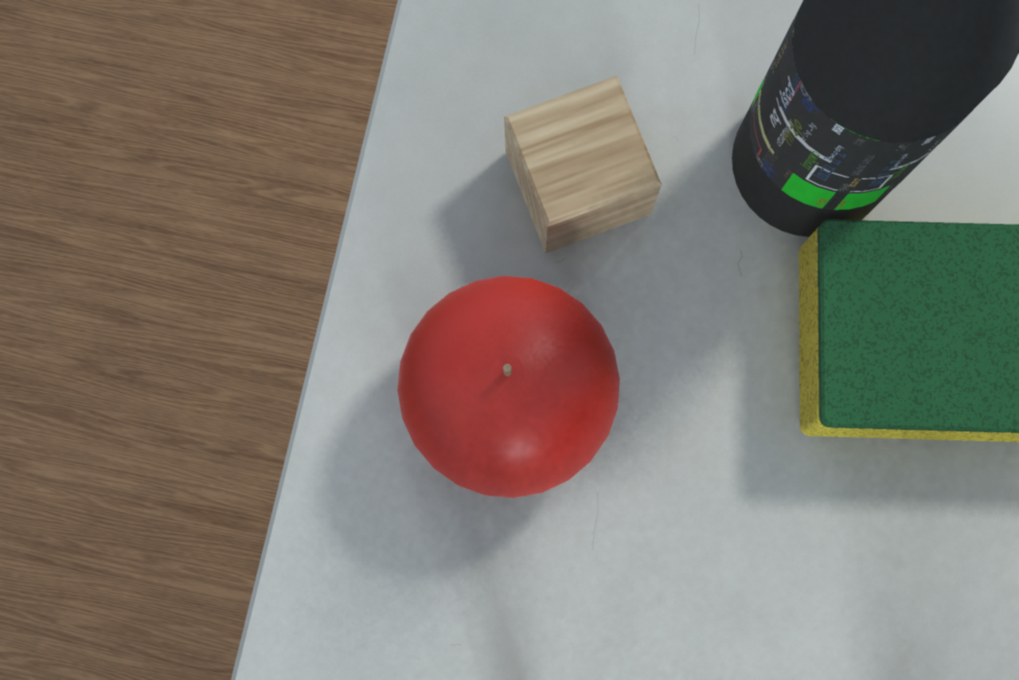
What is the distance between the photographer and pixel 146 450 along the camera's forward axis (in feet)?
4.566

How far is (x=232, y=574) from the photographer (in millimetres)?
1369

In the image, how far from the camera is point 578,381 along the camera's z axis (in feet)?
1.389

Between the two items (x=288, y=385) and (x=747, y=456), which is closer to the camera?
(x=747, y=456)

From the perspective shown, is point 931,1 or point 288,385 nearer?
point 931,1

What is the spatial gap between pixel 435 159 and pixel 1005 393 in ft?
0.734

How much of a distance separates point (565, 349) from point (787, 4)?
7.28 inches

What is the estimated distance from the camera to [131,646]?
1358 millimetres

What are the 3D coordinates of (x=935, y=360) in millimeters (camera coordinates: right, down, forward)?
(147, 7, 449)

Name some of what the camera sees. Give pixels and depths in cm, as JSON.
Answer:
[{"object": "block", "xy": [581, 164], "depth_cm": 45.8}]

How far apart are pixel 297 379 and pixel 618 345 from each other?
95.1 centimetres

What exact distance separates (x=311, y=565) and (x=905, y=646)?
21.7 centimetres

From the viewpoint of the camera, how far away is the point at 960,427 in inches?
17.55

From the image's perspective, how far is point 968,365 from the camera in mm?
449

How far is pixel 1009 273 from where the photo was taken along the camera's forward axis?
45.4 cm

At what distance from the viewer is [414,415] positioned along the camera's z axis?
43.3cm

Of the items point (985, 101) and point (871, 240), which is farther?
point (985, 101)

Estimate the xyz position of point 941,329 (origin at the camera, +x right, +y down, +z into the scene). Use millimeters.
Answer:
(149, -4, 451)
